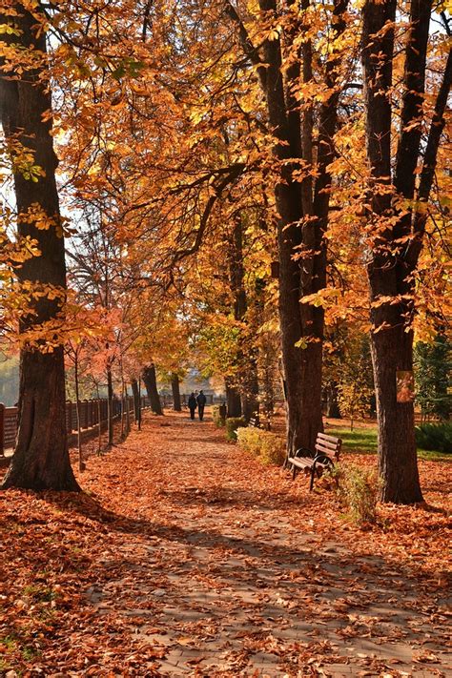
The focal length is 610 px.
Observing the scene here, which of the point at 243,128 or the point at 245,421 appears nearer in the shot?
the point at 243,128

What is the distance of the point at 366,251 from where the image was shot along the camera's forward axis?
34.1 ft

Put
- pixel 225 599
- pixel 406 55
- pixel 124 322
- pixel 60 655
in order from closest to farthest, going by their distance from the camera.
pixel 60 655
pixel 225 599
pixel 406 55
pixel 124 322

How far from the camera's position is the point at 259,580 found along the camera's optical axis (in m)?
5.76

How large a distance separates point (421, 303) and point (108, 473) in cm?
829

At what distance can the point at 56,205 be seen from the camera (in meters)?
9.62

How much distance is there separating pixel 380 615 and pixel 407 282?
497cm

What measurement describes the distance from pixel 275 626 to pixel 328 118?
9.63 m

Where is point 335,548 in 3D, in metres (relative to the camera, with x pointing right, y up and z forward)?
(1.21, -2.33, 6.81)

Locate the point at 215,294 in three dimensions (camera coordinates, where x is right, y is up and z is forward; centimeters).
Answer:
(-37, 165, 2262)

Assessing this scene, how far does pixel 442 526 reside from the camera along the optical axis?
24.2 ft

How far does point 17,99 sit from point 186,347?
67.2 ft

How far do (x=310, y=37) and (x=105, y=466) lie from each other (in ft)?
33.9

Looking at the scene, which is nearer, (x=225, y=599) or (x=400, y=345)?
(x=225, y=599)

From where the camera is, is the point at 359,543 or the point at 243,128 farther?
the point at 243,128

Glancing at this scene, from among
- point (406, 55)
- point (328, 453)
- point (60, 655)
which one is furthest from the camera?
point (328, 453)

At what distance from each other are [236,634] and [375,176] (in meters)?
6.28

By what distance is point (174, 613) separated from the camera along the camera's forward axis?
495cm

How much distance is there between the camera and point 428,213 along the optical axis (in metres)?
7.21

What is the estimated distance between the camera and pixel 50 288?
7.80 meters

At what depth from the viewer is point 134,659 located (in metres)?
4.06

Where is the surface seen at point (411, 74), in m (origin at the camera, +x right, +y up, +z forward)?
(2.49, 3.55, 8.25)

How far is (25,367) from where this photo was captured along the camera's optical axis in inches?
368
